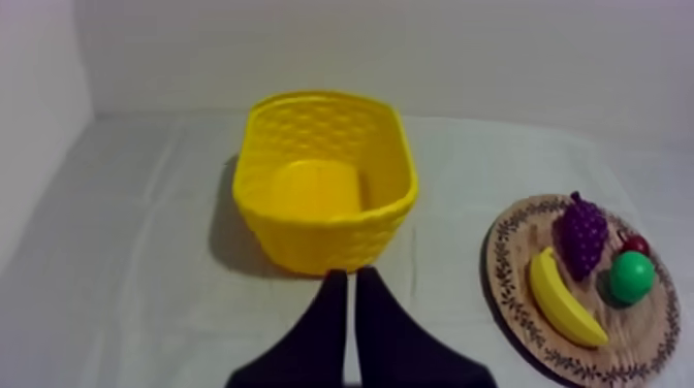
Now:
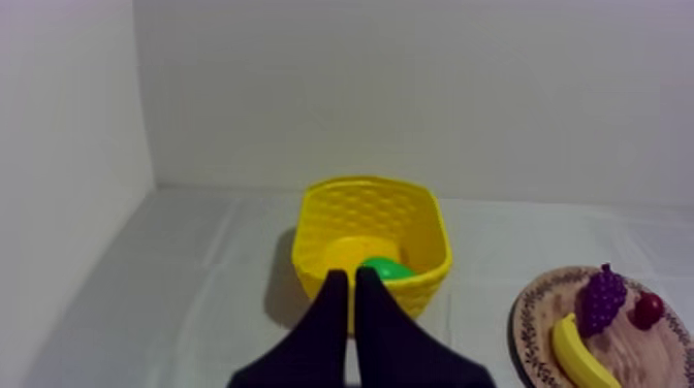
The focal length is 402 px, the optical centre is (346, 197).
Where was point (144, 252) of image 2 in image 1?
[80, 194]
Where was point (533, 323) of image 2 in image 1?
[508, 258]
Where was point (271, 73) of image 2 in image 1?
out of view
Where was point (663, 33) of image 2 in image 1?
out of view
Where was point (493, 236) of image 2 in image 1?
[460, 158]
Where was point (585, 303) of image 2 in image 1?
[564, 237]
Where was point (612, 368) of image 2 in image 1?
[593, 310]
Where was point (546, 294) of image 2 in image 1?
[521, 225]
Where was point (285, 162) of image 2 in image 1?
[230, 80]
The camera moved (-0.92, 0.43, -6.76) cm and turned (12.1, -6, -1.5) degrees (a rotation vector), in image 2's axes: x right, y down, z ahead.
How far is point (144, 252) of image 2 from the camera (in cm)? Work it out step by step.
Match in image 1: (80, 194)
Lens distortion: too large to triangulate
Depth ~ 61.0 cm
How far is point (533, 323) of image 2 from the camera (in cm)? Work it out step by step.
Match in image 1: (508, 258)
Lens distortion: too large to triangulate
Depth ~ 49.8 cm
